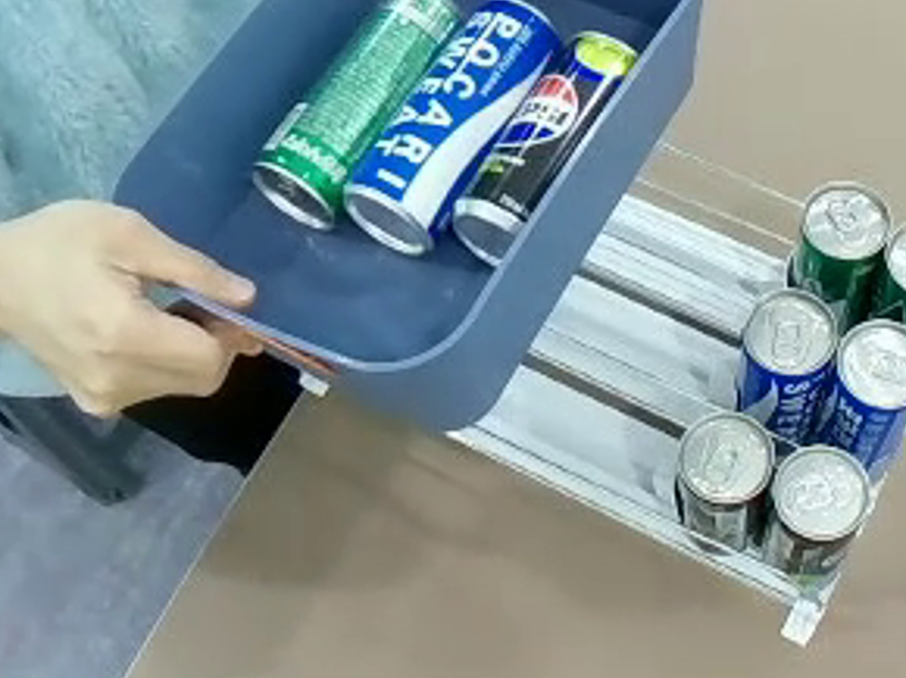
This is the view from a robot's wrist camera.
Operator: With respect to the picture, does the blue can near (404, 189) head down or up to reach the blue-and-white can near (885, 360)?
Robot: Down.
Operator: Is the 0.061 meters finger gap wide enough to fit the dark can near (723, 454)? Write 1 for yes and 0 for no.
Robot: 1
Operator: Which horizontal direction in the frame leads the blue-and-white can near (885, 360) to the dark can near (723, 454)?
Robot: Left.
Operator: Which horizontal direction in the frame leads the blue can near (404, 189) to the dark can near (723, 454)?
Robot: Right.
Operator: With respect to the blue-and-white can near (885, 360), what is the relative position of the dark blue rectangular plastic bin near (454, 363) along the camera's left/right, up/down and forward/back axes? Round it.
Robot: Left by 0.21 meters / down by 0.00 meters / back by 0.10 meters.
